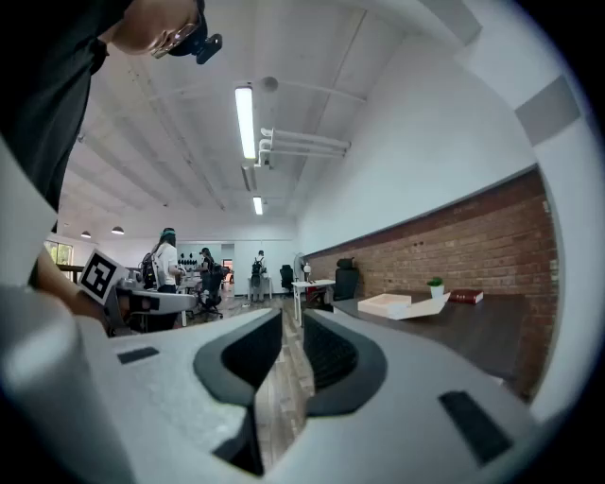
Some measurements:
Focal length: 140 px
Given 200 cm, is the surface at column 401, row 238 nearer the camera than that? Yes
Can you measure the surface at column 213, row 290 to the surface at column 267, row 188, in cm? 253
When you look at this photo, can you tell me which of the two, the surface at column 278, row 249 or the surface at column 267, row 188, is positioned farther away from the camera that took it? surface at column 278, row 249
